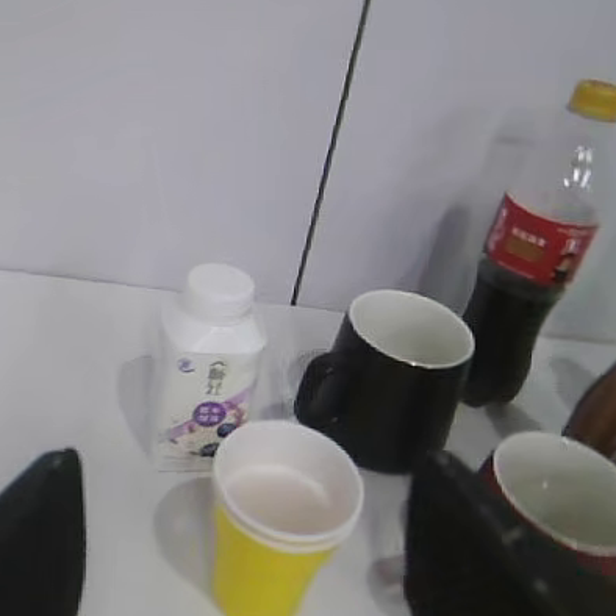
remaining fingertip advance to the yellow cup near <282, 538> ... 17 centimetres
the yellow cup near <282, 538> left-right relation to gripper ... right
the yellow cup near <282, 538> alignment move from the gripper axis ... right: 2 centimetres, down: 14 centimetres
